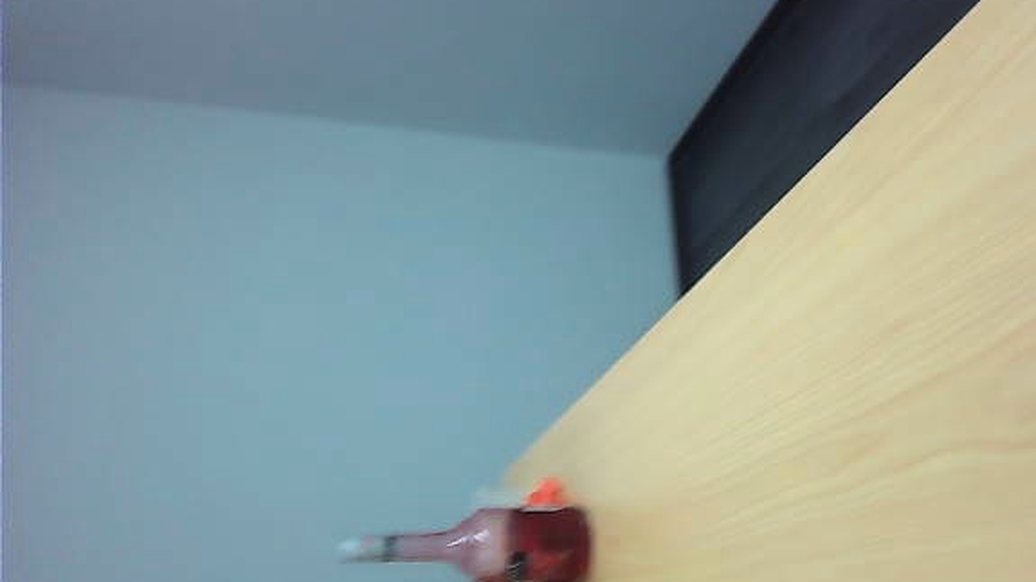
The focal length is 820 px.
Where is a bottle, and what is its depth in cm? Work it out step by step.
Location: (523, 546)
Opposite edges: (341, 548), (590, 548)
Size in pixels = 590 − 341 = 249 px
True size ≈ 28.4 cm
Depth = focal length × true size ÷ size in pixels = 820 × 28.4 ÷ 249 = 93.5 cm
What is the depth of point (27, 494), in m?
1.517
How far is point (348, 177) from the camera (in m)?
1.971
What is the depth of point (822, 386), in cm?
52.9
